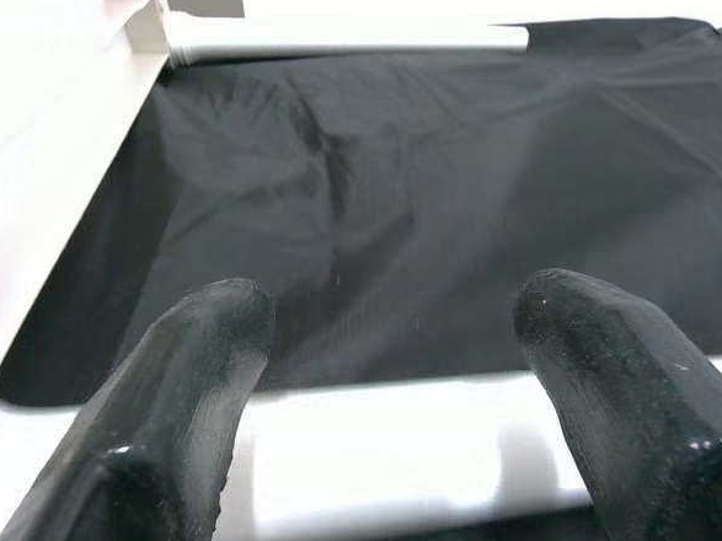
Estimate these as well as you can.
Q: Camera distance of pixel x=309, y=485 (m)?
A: 0.124 m
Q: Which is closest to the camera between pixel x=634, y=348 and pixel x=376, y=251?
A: Pixel x=634, y=348
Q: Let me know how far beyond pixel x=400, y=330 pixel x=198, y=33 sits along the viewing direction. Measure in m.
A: 0.270 m
